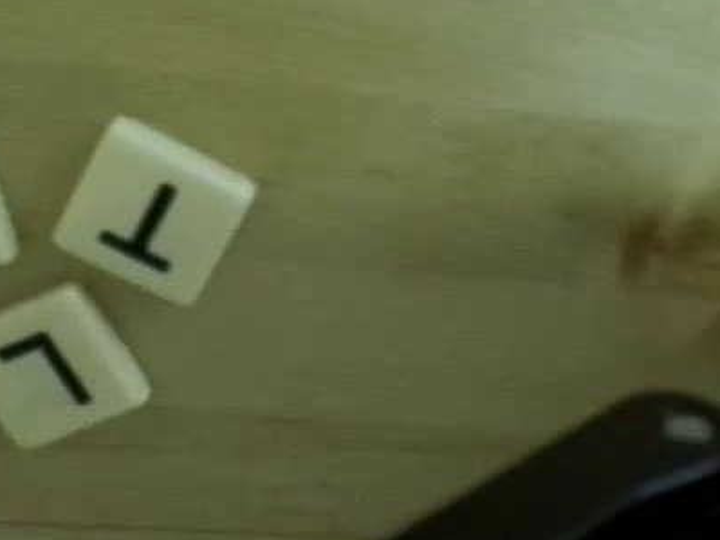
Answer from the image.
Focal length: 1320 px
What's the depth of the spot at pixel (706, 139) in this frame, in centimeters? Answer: 15.9 centimeters
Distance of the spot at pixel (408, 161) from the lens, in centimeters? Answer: 16.5 centimeters
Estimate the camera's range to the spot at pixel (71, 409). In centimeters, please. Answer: 18.4 centimeters
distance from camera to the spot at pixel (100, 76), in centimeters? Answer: 16.6 centimeters
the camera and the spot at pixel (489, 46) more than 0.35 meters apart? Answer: no
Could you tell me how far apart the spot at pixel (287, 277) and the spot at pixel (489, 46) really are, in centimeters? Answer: 4.1 centimeters
